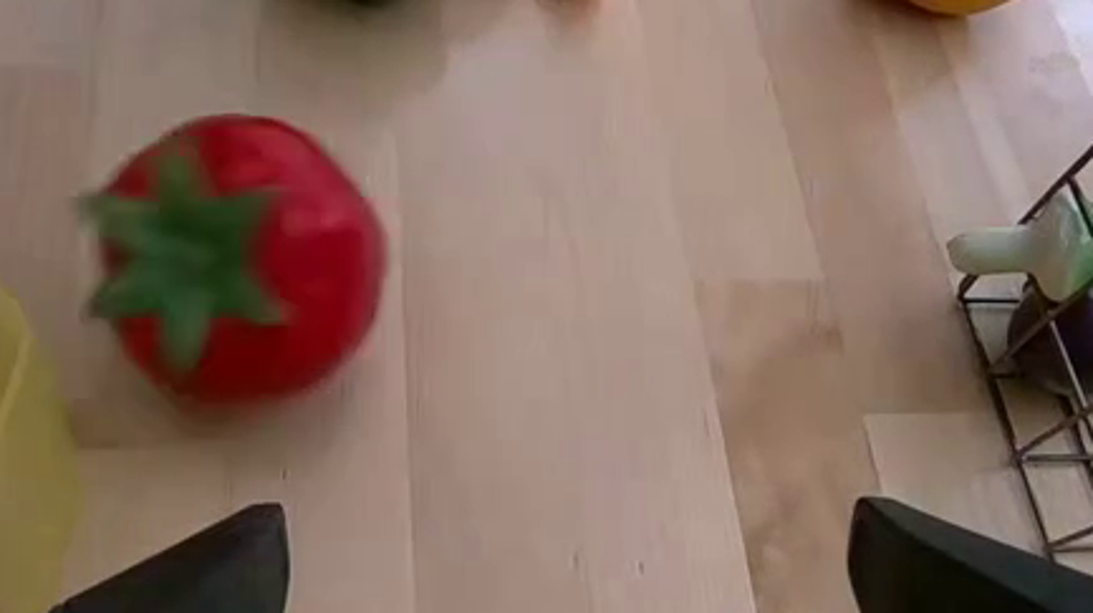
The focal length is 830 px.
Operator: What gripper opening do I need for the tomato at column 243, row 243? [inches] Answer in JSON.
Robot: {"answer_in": 2.6}
